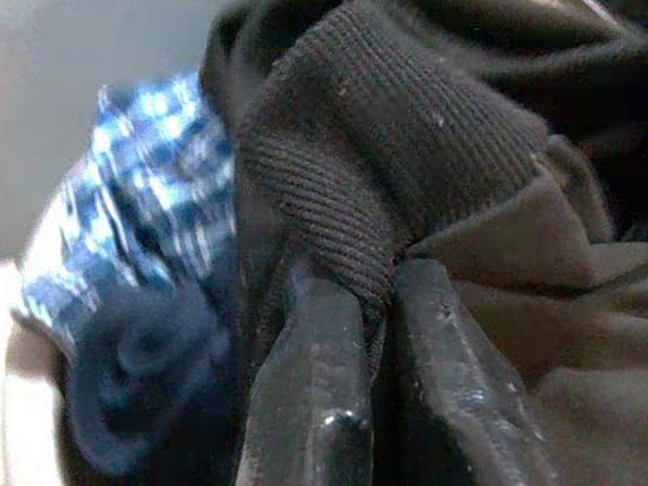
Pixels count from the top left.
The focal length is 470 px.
1. Estimate the distance between the camera and point (501, 323). Answer in inches.
3.8 inches
2. Based on this photo, what's the distance between point (368, 124) and point (373, 23)? Answer in inches.
0.8 inches
3. What distance separates point (548, 214) from point (501, 323)? Answer in inches.
1.0 inches
4. What depth does the camera see point (373, 23) at? Answer in inches.
3.4 inches
